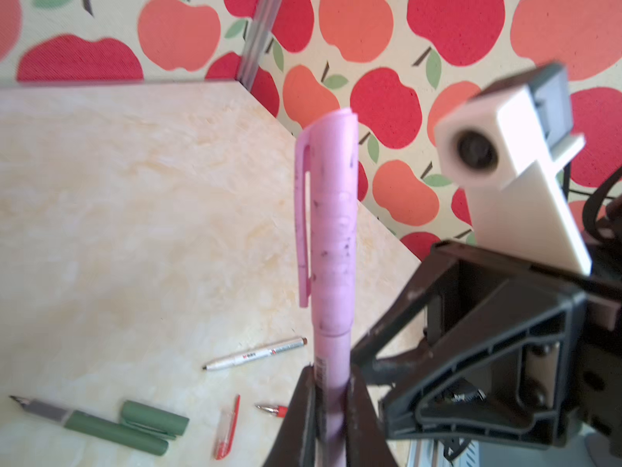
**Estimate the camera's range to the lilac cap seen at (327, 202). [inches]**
2.7 in, roughly.

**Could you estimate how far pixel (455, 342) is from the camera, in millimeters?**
It's roughly 99 mm from the lens.

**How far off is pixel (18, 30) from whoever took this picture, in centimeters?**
37.3 cm, roughly.

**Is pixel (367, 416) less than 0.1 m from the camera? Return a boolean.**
true

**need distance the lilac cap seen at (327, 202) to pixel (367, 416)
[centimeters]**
Just about 5.4 cm.

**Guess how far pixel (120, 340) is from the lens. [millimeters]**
It's roughly 277 mm from the lens.

